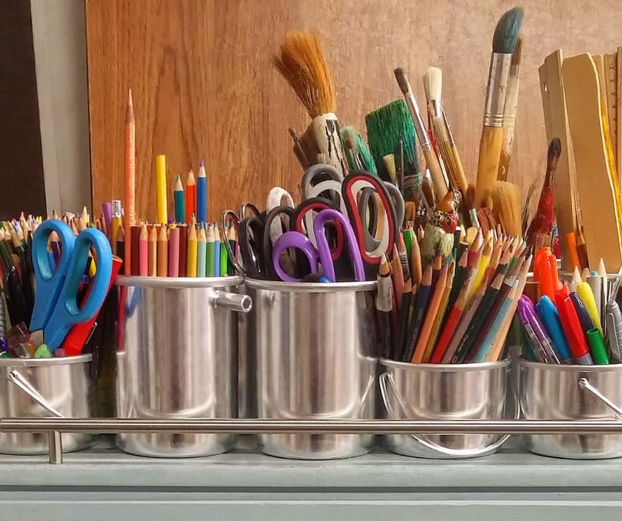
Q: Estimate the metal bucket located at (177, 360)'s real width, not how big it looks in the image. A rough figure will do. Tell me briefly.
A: Maybe 10 centimetres.
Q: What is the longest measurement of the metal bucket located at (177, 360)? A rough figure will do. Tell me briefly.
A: Around 15 centimetres long.
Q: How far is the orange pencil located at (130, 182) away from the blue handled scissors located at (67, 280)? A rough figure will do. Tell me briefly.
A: 10 centimetres
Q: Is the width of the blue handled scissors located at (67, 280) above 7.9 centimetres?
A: no
